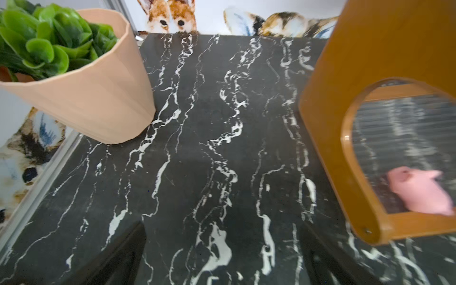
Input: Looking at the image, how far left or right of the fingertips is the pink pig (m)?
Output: 0.192m to the right
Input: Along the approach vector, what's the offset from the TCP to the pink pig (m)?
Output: 0.072m
